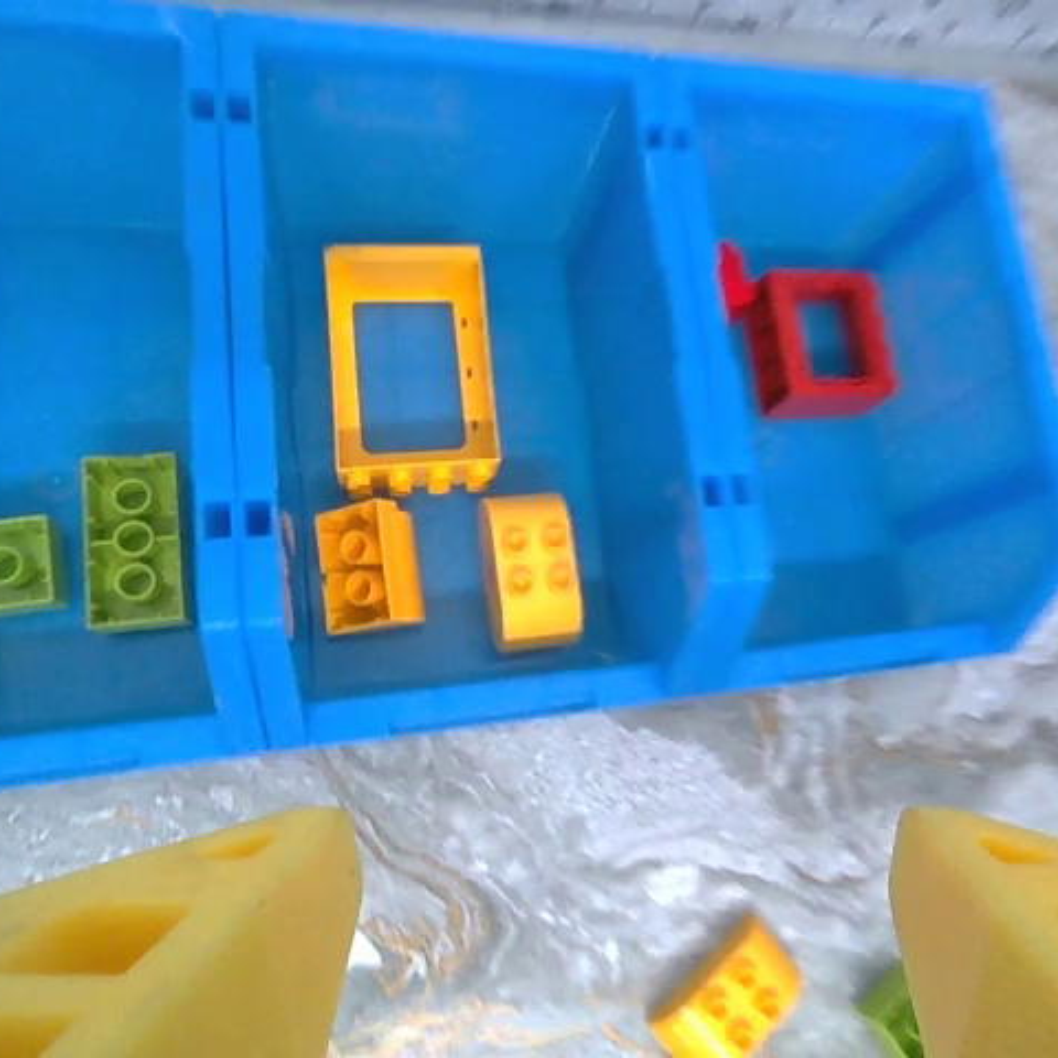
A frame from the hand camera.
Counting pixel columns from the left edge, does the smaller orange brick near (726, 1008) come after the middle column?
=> Yes.
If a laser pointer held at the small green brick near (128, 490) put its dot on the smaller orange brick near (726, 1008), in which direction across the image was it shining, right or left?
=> Right.
